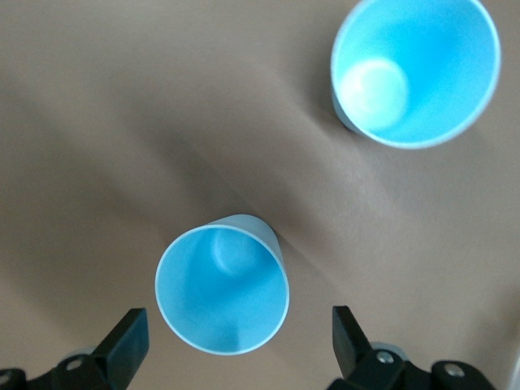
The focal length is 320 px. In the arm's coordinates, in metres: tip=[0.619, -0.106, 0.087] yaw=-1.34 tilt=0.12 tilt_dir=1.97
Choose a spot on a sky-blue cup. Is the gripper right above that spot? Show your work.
Sky-blue cup: pixel (223, 284)
Where the gripper would land: (260, 255)
Offset right in the picture ≈ -0.028 m
Offset up in the picture ≈ -0.018 m
Picture right, in the arm's axes = (cos(yaw), sin(yaw)) = (cos(-1.34), sin(-1.34)) = (0.229, -0.973)
Picture up, in the arm's axes = (-sin(yaw), cos(yaw)) = (0.973, 0.229)
Move = offset right * picture right + offset up * picture up = -0.028 * (0.229, -0.973) + (-0.018) * (0.973, 0.229) = (-0.024, 0.023) m
Goal = tip + move = (0.619, -0.106) + (-0.024, 0.023) = (0.595, -0.083) m
Length of the move = sqrt((-0.024)^2 + 0.023^2) = 0.033 m
Lined up (within 0.02 m)? 0.033 >= 0.02, so no
